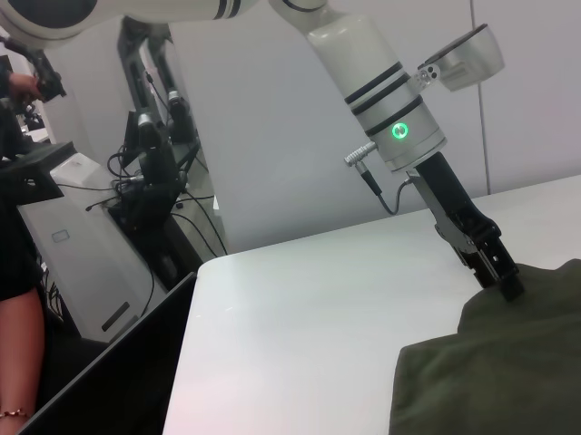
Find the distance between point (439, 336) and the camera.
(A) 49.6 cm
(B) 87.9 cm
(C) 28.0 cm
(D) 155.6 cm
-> (A)
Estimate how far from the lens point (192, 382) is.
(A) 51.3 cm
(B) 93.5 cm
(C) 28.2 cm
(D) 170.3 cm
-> (A)
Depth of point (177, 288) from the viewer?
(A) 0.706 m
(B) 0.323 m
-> (A)
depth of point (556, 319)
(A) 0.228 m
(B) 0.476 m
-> (B)
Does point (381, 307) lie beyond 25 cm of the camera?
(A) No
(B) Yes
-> (B)
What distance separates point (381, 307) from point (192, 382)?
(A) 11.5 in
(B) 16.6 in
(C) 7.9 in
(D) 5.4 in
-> (C)
